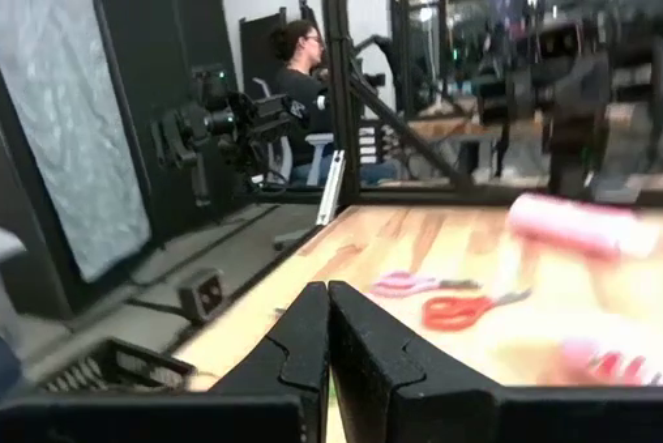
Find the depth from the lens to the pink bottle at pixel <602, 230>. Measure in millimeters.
491
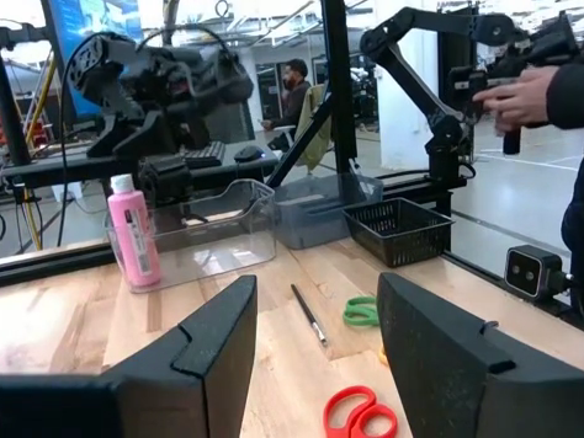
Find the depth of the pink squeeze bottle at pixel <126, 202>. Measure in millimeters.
552
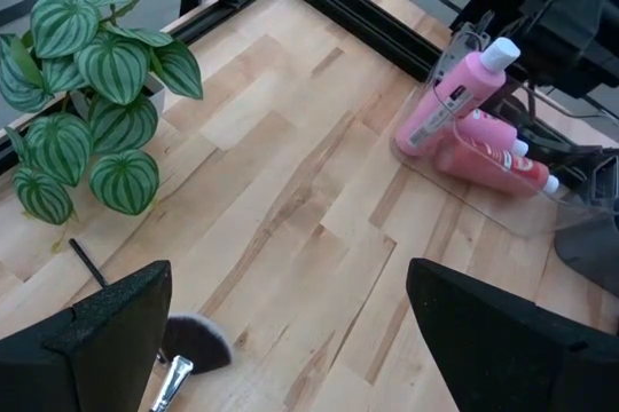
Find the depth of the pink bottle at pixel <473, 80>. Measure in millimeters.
381
